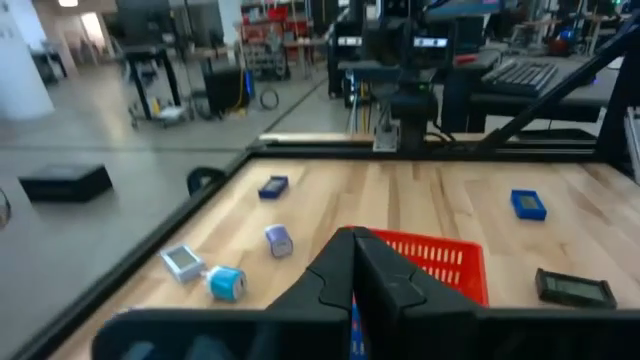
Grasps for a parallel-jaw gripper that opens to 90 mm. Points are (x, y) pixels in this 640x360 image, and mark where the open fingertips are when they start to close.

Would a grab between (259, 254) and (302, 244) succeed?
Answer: Yes

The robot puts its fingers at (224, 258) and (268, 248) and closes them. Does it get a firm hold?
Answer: No

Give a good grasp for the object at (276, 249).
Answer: [[261, 250], [295, 239]]

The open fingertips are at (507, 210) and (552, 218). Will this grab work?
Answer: Yes

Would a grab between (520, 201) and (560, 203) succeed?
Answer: No

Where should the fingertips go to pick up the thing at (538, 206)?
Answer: [[502, 199], [546, 205]]

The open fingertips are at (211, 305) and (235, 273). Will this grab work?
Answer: Yes

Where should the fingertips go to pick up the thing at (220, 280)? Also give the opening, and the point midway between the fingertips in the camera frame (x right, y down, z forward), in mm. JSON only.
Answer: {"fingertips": [[200, 285], [248, 300]], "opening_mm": 69, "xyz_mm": [-113, 126, 368]}

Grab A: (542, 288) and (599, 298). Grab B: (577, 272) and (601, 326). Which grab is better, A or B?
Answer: B

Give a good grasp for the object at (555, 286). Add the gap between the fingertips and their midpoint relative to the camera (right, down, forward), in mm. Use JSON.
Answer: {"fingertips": [[525, 286], [618, 300]], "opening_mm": 83, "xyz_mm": [260, 116, 337]}

